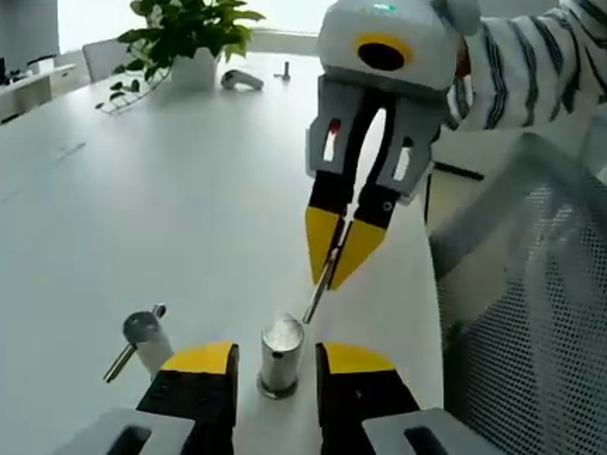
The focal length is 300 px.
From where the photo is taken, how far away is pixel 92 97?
2.375 ft

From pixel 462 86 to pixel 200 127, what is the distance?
45.4 cm

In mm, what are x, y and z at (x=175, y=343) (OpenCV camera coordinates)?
(-88, 83, 186)

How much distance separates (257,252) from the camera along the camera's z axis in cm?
26.9

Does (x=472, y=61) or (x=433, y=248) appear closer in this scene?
(x=472, y=61)

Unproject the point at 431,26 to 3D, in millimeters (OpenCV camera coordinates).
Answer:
(59, -86, 99)

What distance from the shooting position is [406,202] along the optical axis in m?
0.172

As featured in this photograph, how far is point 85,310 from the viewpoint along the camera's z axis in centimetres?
18.7

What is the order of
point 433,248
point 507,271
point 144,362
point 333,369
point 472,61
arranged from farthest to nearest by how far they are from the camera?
point 433,248
point 507,271
point 472,61
point 144,362
point 333,369

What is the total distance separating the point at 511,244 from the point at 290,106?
0.572 meters

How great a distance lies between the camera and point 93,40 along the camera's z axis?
241.3 cm

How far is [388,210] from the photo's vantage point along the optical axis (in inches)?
6.62

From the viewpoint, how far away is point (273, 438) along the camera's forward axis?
144mm

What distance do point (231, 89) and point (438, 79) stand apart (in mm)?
766

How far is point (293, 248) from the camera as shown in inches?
10.97

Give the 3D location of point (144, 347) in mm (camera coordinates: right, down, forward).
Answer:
(-74, 58, 119)

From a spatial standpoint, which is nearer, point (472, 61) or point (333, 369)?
point (333, 369)

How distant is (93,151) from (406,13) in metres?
0.513

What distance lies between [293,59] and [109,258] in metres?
1.541

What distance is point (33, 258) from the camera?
0.698ft

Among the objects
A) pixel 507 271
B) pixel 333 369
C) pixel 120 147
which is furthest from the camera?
pixel 120 147

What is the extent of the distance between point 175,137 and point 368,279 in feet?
1.315

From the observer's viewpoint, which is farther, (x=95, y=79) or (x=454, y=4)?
(x=95, y=79)
